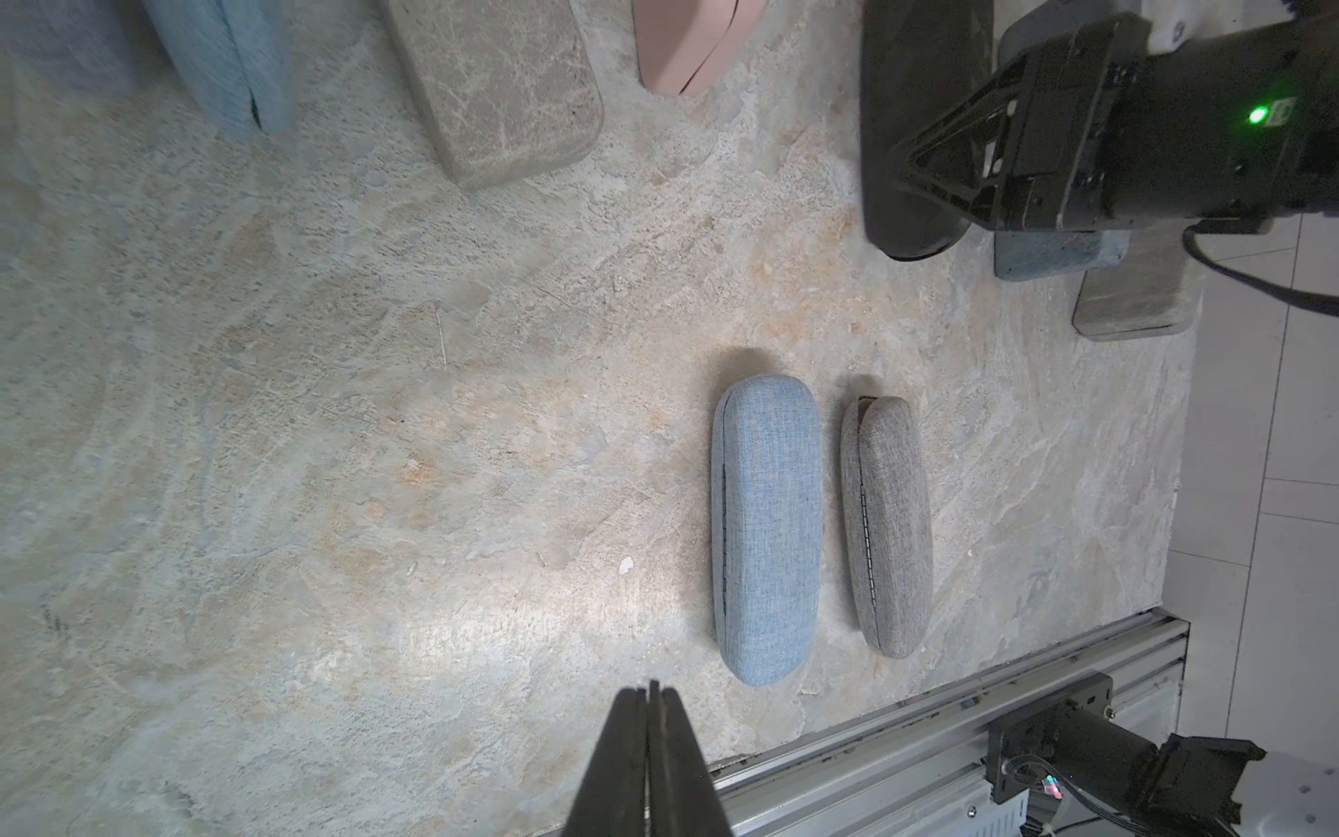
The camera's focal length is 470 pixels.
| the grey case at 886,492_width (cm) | 5.5 |
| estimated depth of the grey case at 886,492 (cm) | 26.9 |
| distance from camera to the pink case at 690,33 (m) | 0.182 |
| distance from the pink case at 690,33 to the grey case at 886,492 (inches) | 9.1 |
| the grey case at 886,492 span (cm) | 15.5 |
